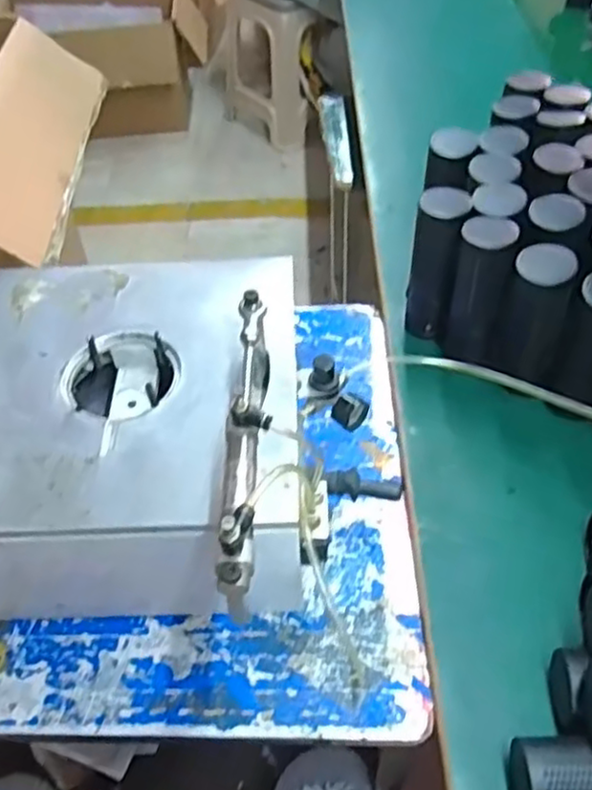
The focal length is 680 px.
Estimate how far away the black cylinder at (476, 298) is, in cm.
70.2
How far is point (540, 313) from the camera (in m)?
0.653
